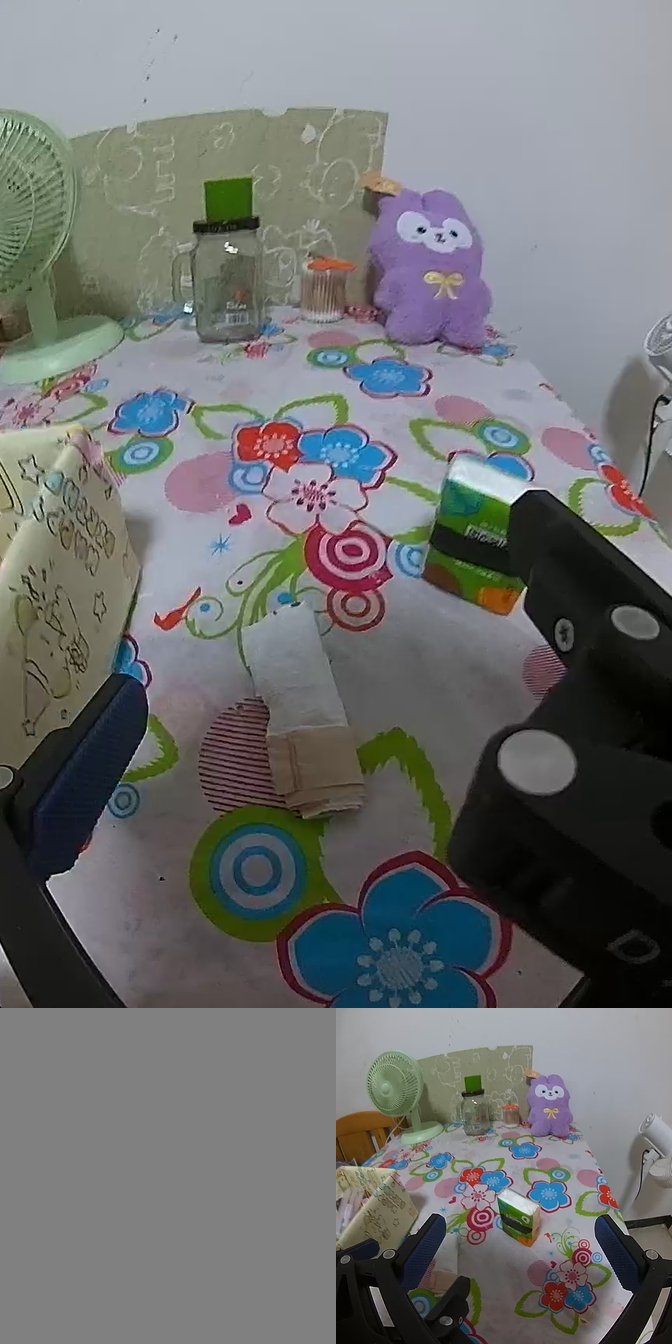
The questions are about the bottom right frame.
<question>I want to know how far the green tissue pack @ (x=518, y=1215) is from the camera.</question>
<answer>20.0cm</answer>
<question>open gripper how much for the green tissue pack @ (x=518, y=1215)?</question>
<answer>6.0cm</answer>
